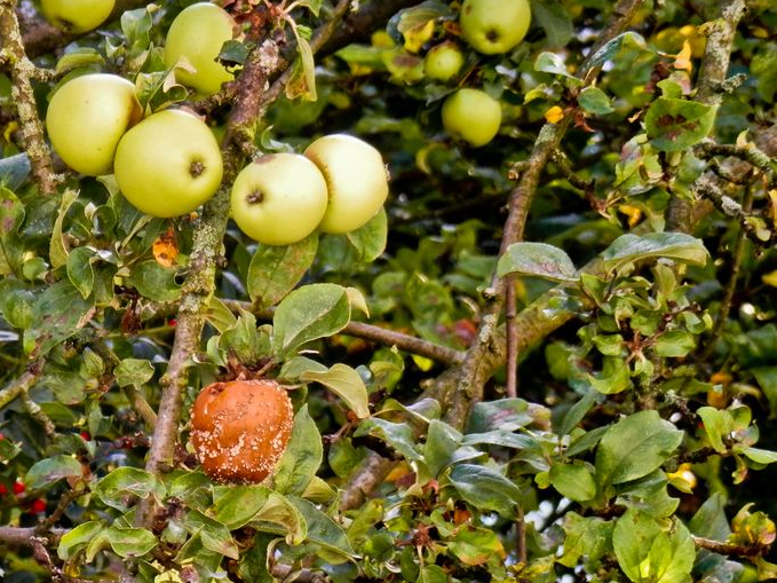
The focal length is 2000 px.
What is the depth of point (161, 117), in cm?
127.2
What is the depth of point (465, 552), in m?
1.395
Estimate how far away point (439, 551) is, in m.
1.413
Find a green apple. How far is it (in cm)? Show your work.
Position in the image: (168, 164)
Edge pixels: (121, 192), (213, 136)
Apparent size = sqrt((213 - 121)^2 + (192 - 136)^2) = 108 px
Actual size ≈ 6.8 cm
Distance = focal length * actual size / apparent size = 2000 * 6.8 / 108 = 125.9 cm
